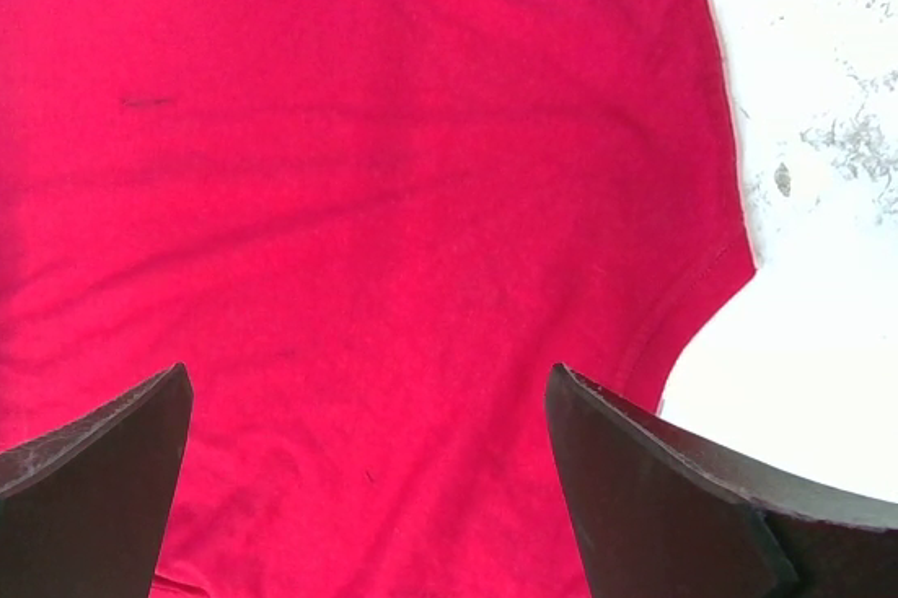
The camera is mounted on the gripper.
Is the pointing axis of your fingers within 4 centimetres of the crimson cloth t-shirt at (x=367, y=163)? Answer: no
How far should the end effector advance along its axis to be level with the crimson cloth t-shirt at (x=367, y=163)? Tell me briefly. Answer: 18.0 centimetres or so.
